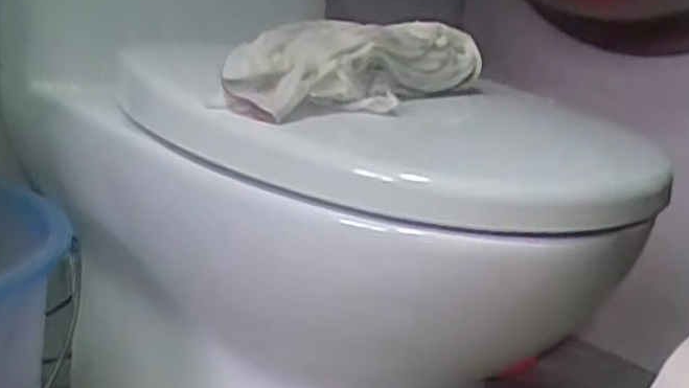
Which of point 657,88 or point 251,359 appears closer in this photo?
point 251,359

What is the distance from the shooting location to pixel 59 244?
650mm

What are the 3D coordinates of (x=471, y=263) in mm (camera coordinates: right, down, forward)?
(76, 42, 465)

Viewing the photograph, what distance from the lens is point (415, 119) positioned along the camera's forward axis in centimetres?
54.6

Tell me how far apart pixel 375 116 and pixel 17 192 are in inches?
15.17

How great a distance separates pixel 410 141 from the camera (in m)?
0.535

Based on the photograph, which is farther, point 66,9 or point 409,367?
point 66,9

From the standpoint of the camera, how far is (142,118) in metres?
0.602

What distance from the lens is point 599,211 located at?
0.451 meters

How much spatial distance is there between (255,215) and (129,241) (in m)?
0.210

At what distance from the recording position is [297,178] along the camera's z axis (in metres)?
0.468

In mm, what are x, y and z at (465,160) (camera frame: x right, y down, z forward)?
(95, -26, 605)

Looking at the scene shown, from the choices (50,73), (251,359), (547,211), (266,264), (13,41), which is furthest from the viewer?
(50,73)

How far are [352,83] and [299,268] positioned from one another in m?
0.130

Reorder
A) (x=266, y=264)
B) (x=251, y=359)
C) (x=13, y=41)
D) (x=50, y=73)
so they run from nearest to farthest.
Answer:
(x=266, y=264) → (x=251, y=359) → (x=13, y=41) → (x=50, y=73)

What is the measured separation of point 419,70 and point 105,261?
0.420 metres

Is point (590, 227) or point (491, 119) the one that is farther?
point (491, 119)

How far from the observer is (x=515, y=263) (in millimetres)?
462

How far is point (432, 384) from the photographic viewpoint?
56.3 centimetres

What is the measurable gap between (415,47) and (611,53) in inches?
25.06

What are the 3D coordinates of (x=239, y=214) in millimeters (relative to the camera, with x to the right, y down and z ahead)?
(-72, 14, 530)

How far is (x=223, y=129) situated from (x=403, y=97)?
0.436 feet

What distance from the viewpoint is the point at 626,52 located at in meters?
1.115
